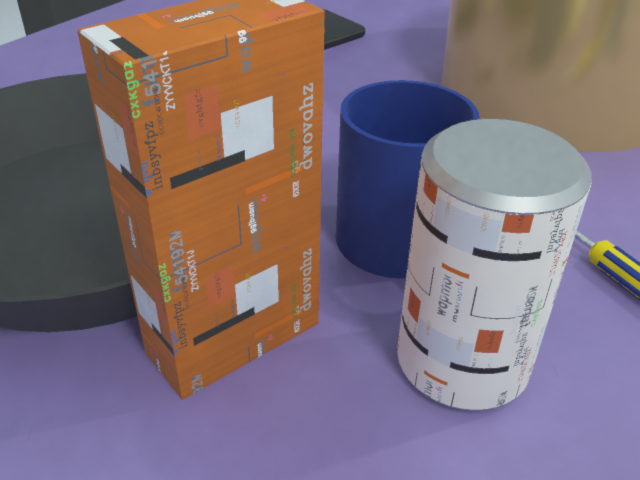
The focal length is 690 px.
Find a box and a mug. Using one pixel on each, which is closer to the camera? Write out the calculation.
Box: pixel (214, 175), depth ~ 26.6 cm
Mug: pixel (387, 167), depth ~ 35.1 cm
Comparison: 26.6 < 35.1
Closer: box
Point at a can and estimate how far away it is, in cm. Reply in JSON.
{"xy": [487, 258], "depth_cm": 26.2}
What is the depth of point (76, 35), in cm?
66.2
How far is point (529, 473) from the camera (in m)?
0.30
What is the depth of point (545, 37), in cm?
46.4
